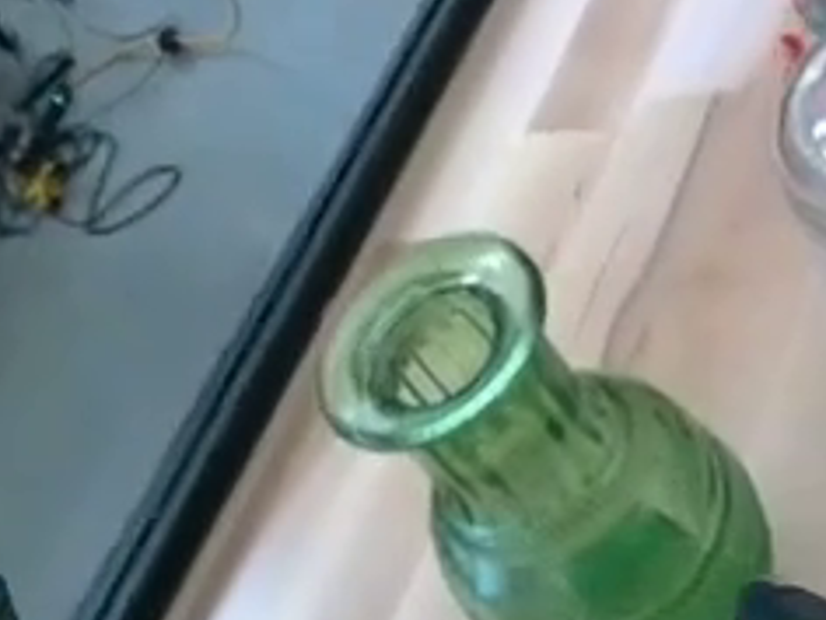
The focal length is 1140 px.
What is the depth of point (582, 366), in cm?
37.1
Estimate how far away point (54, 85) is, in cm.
294.1
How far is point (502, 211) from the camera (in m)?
0.429
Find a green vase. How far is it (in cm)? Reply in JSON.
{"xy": [558, 523], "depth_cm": 24.3}
